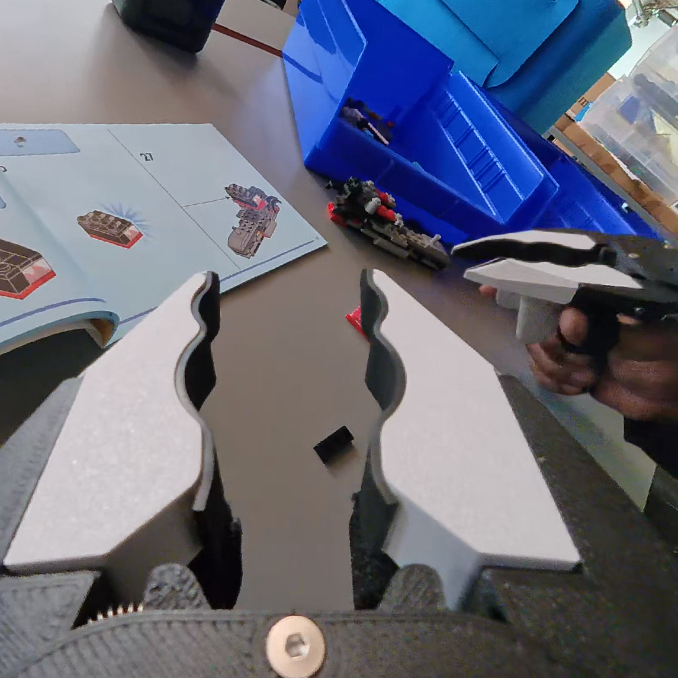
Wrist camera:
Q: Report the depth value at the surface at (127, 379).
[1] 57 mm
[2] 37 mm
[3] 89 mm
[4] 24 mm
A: 3
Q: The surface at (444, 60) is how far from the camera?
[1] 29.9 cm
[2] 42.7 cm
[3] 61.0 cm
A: 3
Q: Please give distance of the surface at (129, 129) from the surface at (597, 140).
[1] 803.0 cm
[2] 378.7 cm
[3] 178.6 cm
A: 3
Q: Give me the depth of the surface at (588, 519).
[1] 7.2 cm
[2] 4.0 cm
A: 1
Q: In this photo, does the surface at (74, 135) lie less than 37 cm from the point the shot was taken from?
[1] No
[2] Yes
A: 2
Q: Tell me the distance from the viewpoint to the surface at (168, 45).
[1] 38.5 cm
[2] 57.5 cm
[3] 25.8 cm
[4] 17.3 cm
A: 1
